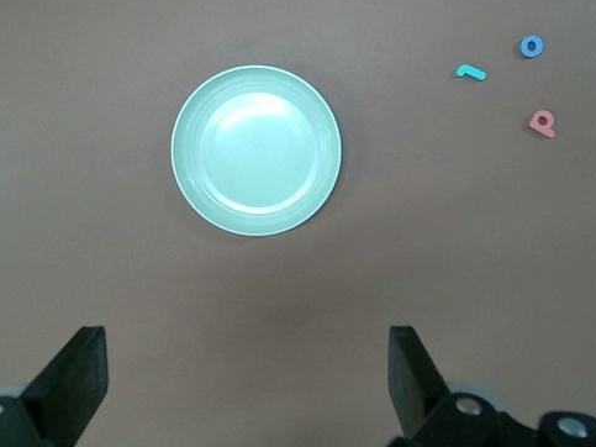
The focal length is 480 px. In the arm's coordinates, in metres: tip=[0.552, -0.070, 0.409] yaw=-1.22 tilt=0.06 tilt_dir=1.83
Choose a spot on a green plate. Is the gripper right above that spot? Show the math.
Green plate: pixel (257, 151)
Spot straight below the gripper: (291, 180)
Gap right in the image ≈ -0.040 m
Gap up in the image ≈ 0.035 m
Image right, in the arm's axes = (cos(yaw), sin(yaw)) = (cos(-1.22), sin(-1.22)) = (0.344, -0.939)
Image up, in the arm's axes = (-sin(yaw), cos(yaw)) = (0.939, 0.344)
Move = gap right × image right + gap up × image up = -0.040 × (0.344, -0.939) + 0.035 × (0.939, 0.344) = (0.019, 0.050) m
Target = tip + move = (0.552, -0.070) + (0.019, 0.050) = (0.571, -0.020) m
Length of the move = √(0.019² + 0.050²) = 0.053 m
Lined up (within 0.02 m)? 0.053 ≥ 0.02, so no
